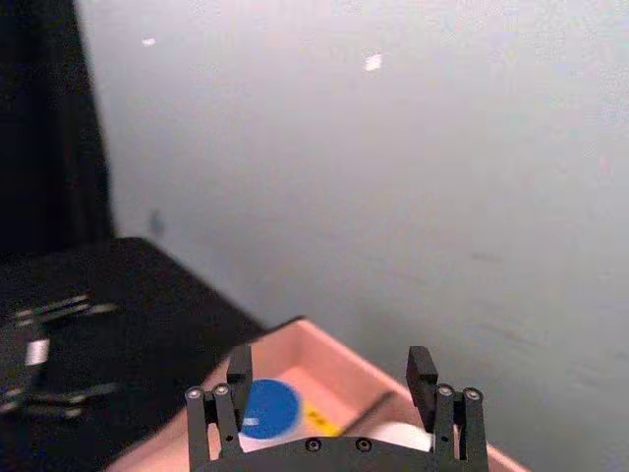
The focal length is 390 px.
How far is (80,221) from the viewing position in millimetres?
869

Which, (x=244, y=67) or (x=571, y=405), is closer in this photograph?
(x=571, y=405)

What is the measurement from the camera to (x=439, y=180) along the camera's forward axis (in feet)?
1.069

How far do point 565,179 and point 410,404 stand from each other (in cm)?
19.3

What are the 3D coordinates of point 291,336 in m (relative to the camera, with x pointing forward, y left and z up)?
(0.361, 0.019, -0.094)

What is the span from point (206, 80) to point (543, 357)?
1.638 feet

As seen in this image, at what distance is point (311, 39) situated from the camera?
382 millimetres

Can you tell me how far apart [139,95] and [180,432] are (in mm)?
587

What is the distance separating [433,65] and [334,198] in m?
0.163

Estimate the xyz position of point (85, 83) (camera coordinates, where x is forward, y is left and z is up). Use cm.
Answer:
(78.7, 46.6, 31.5)

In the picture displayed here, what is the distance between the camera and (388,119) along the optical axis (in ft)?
1.131

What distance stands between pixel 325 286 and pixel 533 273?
0.753 feet

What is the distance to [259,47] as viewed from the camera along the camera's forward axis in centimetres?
43.5

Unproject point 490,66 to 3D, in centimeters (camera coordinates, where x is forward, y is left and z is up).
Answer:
(27.5, -12.8, 12.2)

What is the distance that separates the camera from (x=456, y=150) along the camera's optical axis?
0.309 metres

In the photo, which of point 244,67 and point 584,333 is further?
point 244,67

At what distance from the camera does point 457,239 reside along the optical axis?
32.9cm

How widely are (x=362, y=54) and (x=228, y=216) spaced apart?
315 mm

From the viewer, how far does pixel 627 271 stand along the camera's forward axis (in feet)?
0.822

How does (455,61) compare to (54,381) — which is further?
(54,381)

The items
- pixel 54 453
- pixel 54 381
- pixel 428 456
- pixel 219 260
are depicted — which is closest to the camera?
pixel 428 456

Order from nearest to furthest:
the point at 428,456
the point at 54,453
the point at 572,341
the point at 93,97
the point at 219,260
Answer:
the point at 428,456
the point at 572,341
the point at 54,453
the point at 219,260
the point at 93,97

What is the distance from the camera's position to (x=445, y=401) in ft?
0.430
